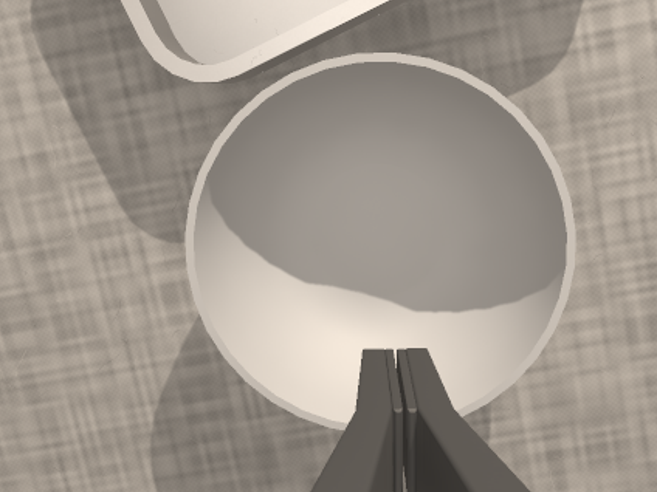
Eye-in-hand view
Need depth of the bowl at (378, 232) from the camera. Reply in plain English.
Somewhere near 0.300 m.
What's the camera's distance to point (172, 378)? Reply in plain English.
Roughly 0.323 m from the viewpoint.
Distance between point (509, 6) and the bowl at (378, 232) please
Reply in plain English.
Close to 0.102 m.
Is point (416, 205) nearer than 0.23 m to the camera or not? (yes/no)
no
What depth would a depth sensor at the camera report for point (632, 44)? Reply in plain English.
About 0.283 m from the camera.
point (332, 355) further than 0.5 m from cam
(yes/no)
no
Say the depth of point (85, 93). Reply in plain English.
The camera is 0.301 m from point (85, 93).
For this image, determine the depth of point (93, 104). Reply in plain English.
Estimated at 0.301 m.
